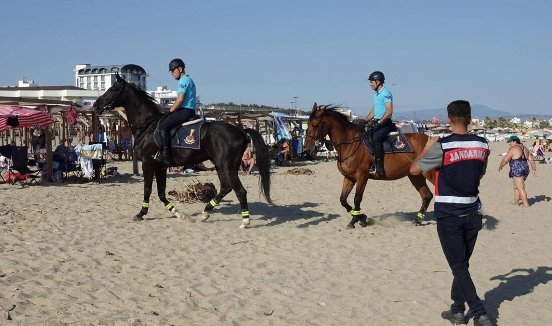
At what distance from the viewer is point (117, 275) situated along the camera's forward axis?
621 cm

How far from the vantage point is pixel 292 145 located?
2791 cm

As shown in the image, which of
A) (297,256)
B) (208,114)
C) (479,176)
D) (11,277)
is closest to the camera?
(479,176)

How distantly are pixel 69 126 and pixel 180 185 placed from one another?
13524 mm

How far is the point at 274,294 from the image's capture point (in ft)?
19.4

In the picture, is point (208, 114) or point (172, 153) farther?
point (208, 114)

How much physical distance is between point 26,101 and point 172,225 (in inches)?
396

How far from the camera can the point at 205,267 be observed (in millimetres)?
6871

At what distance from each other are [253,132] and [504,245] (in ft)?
15.6

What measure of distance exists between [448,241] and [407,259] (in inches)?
118

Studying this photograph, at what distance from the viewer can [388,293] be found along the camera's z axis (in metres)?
6.14

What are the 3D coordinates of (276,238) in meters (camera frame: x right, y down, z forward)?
(0.01, 1.24, 8.74)

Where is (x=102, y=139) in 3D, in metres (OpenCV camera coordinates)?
(-8.50, -1.14, 26.28)

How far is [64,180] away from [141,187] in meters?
2.82

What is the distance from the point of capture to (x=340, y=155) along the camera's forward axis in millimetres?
9961

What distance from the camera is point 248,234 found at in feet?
29.3

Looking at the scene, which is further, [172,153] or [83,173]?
[83,173]

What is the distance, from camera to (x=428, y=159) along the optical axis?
4.84 meters

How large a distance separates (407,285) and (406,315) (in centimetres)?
105

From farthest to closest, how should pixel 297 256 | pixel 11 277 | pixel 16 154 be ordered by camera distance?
pixel 16 154 > pixel 297 256 > pixel 11 277

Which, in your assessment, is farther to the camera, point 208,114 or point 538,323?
point 208,114

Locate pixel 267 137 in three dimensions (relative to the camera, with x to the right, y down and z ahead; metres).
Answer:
(-0.58, -1.67, 35.22)

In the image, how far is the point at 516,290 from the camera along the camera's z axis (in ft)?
21.3
